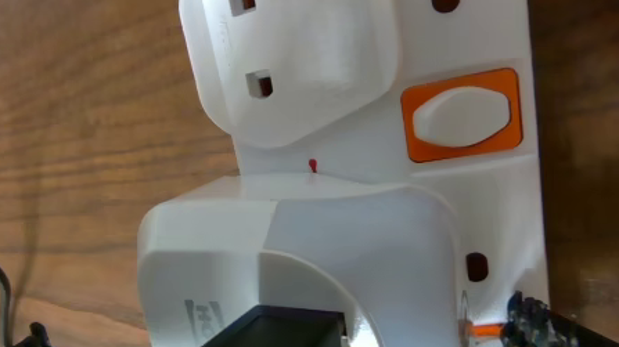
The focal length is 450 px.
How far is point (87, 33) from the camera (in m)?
0.16
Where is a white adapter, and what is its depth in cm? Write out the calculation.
Position in the image: (360, 50)
Opposite edges: (194, 190), (539, 190)
Span in the image = 539 − 194 = 345 px
Physical span ≈ 7.2 cm
Depth = focal length × physical span / span in the image = 450 × 7.2 / 345 = 9.4 cm
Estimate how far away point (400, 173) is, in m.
0.10
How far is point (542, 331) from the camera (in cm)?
8.0
